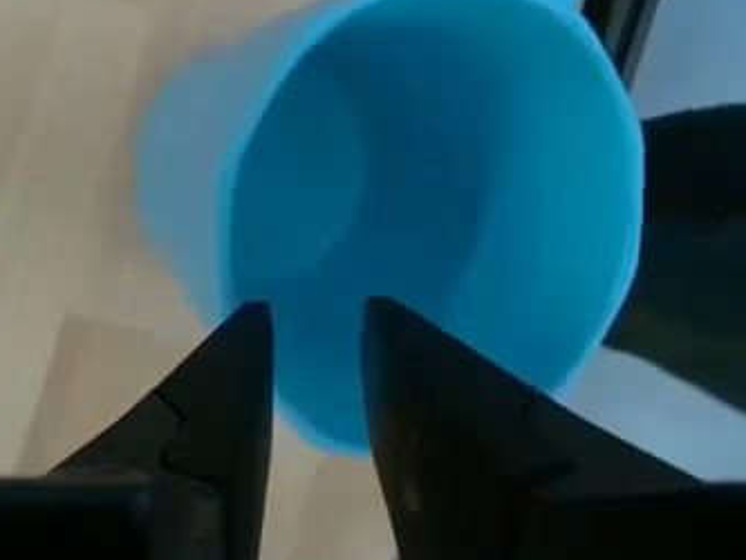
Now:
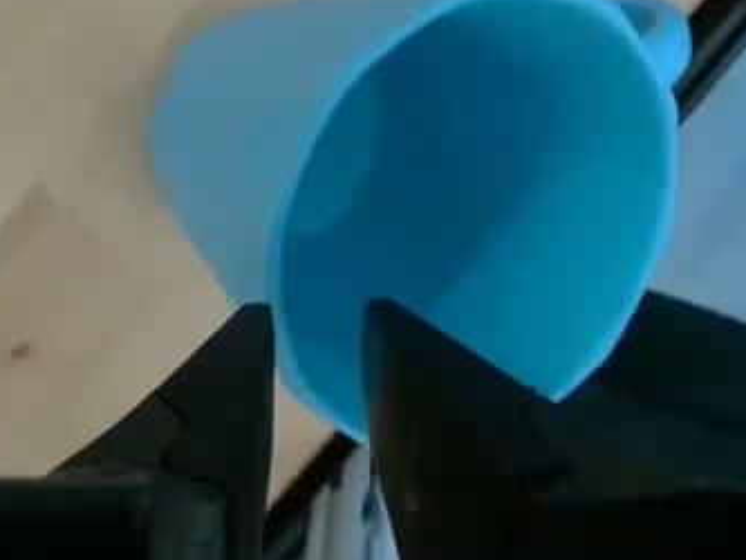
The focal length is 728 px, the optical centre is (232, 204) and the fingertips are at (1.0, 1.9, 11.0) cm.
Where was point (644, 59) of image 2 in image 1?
[548, 7]
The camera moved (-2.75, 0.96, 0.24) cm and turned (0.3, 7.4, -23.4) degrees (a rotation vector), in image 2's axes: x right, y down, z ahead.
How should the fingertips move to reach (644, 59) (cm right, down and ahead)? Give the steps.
Match in image 1: (548, 7)
Lens distortion: small
Corrected for the turn = (548, 7) rotated by (-0.3, -7.4, 23.4) degrees = (491, 137)
Disparity in x = 491 - 644 = -153 px
Pixels from centre = 491 - 232 = 259 px
Depth = (focal length * move right - pixels from centre * move ahead) / disparity = (728 * (-2.75) - 259 * 0.24) / (-153) = (-2002 - 62.16) / (-153) = -2064.16 / (-153) = 13.5 cm
Right of the camera = (x - centre x) * depth / focal length = (644 - 232) * 13.5 / 728 = 7.6 cm
Down from the camera = (y - centre y) * depth / focal length = (59 - 204) * 13.5 / 728 = -2.7 cm
Offset = (right, down, depth) - fingertips = (7.6, -2.7, 13.5) - (1.0, 1.9, 11.0) = (6.6, -4.6, 2.5) cm
Between the fingers? no
